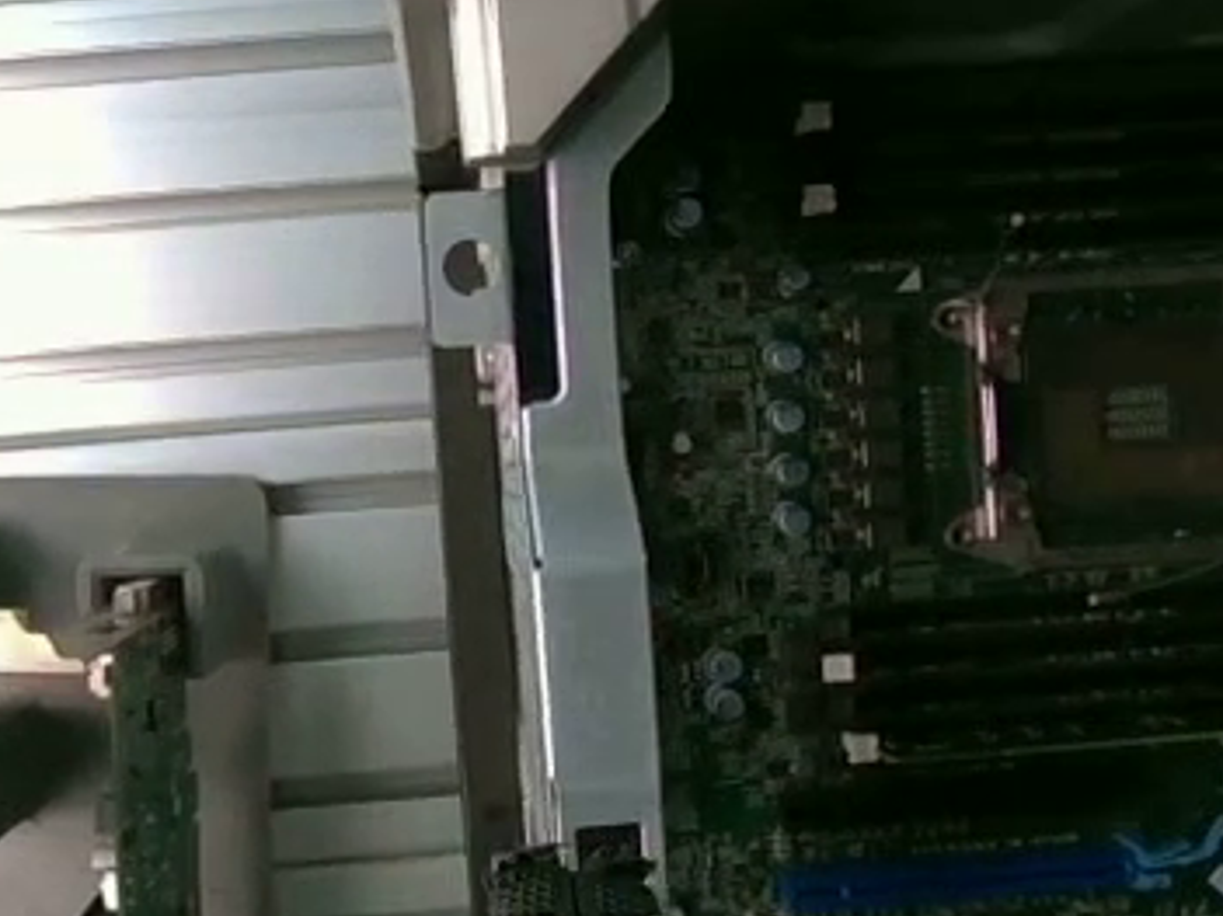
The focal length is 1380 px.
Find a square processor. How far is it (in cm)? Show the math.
Pixel: (1130, 391)
Endpoints: (1115, 272), (1134, 557)
Size in the image = √((1134 − 1115)² + (557 − 272)²) = 286 px
True size ≈ 7.4 cm
Distance from the camera = focal length × true size ÷ size in the image = 1380 × 7.4 ÷ 286 = 35.7 cm
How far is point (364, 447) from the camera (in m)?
0.37
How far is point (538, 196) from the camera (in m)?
0.22
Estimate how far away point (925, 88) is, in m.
0.35
